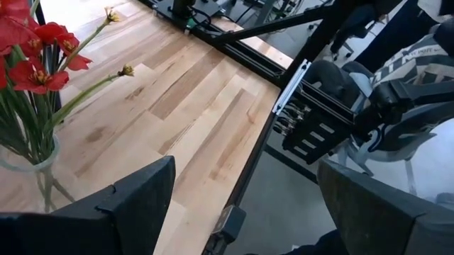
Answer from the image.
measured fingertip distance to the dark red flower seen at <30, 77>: 15.4cm.
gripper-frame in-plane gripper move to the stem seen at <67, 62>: Left 12.9cm and up 4.4cm.
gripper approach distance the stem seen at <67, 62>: 7.6cm.
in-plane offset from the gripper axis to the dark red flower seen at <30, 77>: Left 14.0cm and up 3.6cm.
